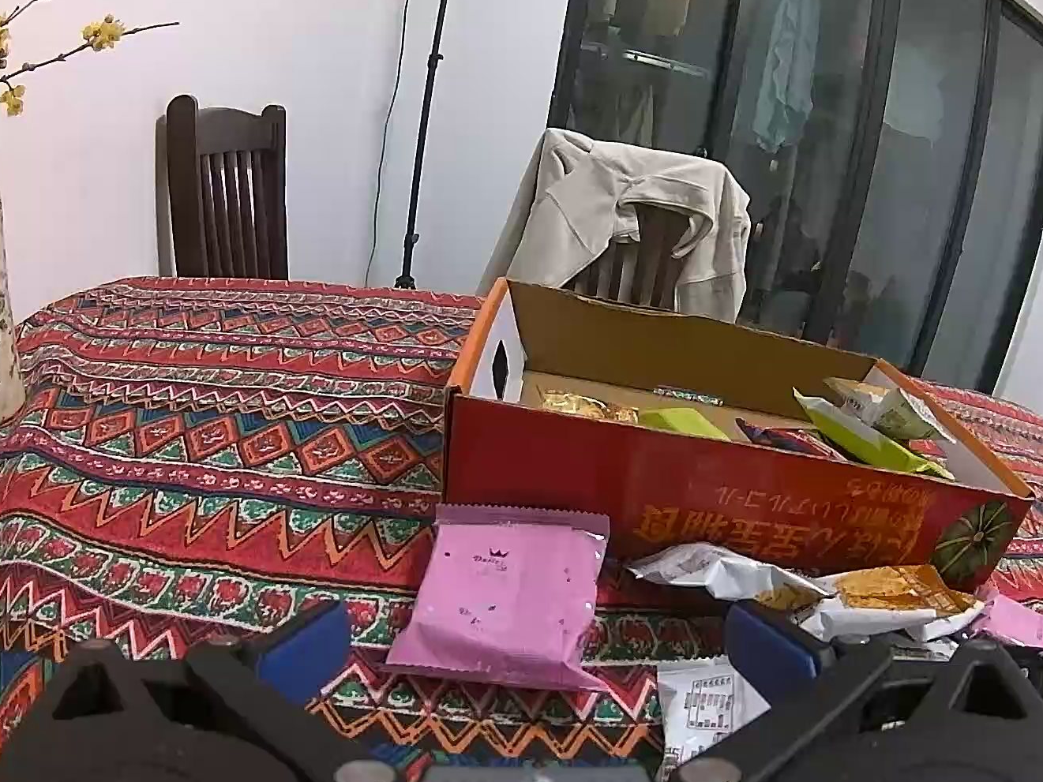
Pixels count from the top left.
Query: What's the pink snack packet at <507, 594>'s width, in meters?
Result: 0.064m.
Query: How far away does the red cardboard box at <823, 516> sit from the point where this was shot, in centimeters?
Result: 25.7cm.
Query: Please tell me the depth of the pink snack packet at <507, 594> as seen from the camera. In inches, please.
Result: 8.3in.
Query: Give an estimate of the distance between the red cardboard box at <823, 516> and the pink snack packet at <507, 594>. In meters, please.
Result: 0.155m.
